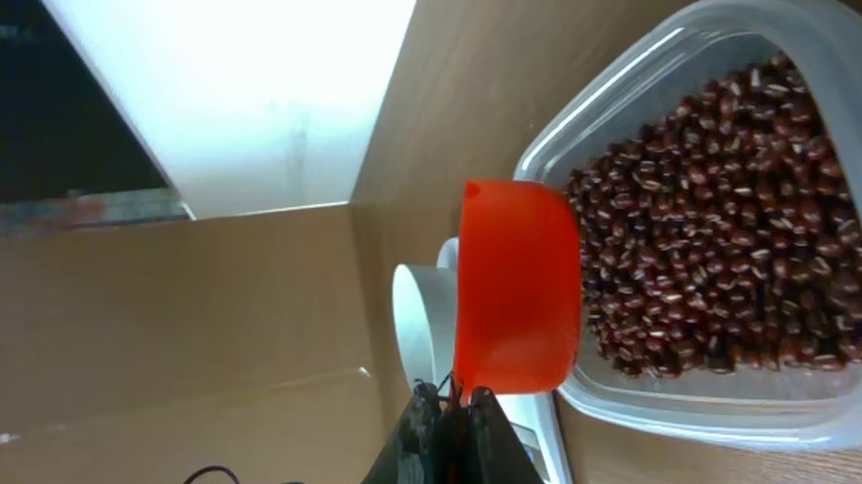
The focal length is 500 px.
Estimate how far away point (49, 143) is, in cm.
118.0
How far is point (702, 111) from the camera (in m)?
0.16
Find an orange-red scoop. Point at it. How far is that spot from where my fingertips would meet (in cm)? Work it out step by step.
Where the fingertips would meet: at (461, 411), depth ≈ 9.5 cm
Orange-red scoop: at (520, 242), depth ≈ 11.0 cm
Ahead = object depth − fingertip depth = 11.0 − 9.5 = 1.5 cm
Right of the fingertips ≈ 1.3 cm
Down from the fingertips ≈ -3.2 cm
Straight-line distance = √(ahead² + right² + down²) = √(1.5² + 1.3² + (-3.2)²) = 3.8 cm
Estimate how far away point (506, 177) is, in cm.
41.3
